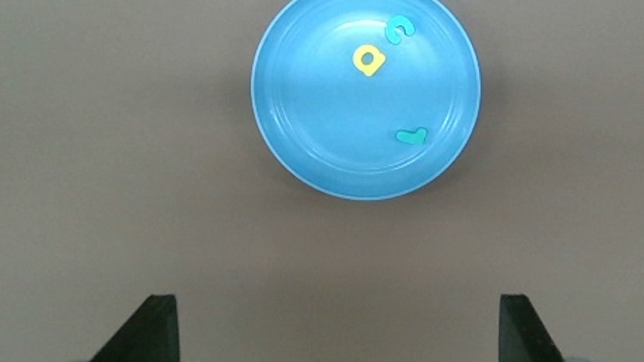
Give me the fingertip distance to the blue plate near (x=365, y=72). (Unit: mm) My estimate: 331 millimetres.
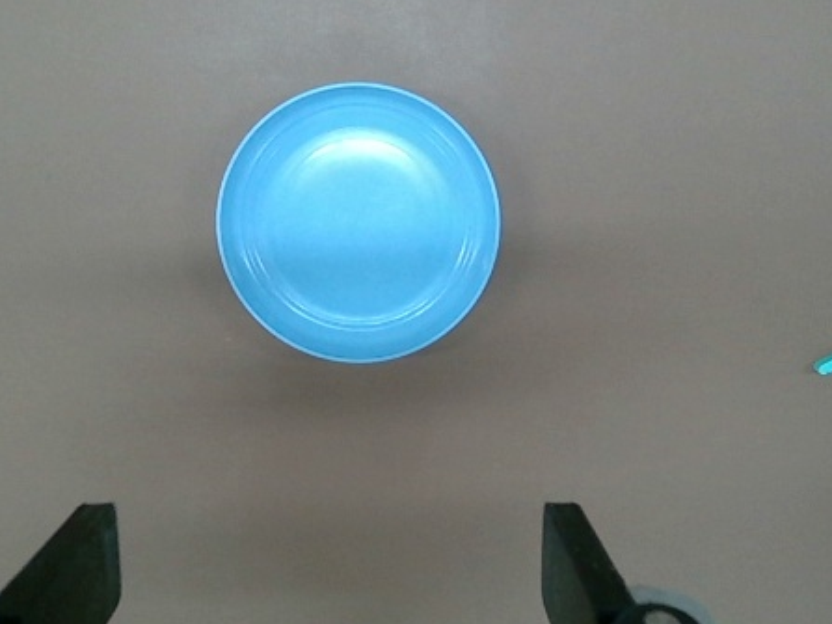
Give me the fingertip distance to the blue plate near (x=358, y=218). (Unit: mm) My estimate: 366 millimetres.
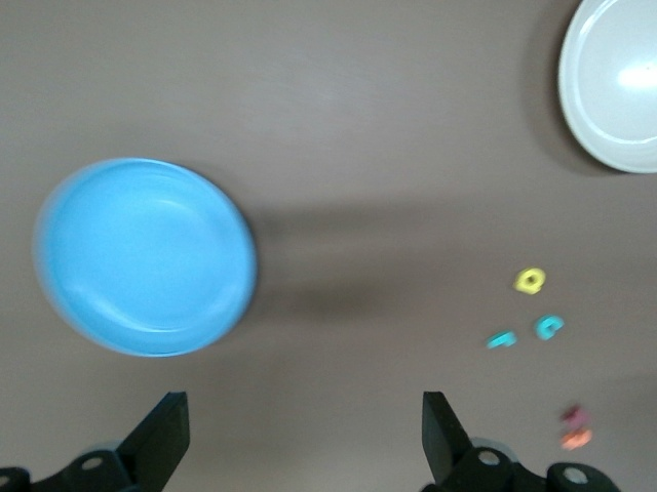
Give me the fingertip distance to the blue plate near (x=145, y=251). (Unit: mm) My estimate: 296 millimetres.
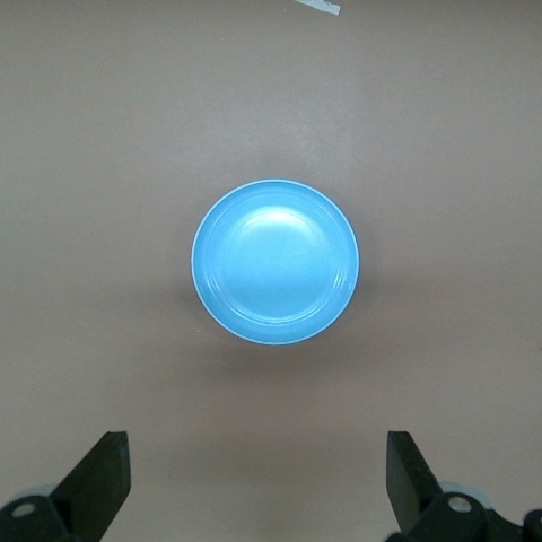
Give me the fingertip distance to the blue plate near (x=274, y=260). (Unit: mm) My estimate: 379 millimetres.
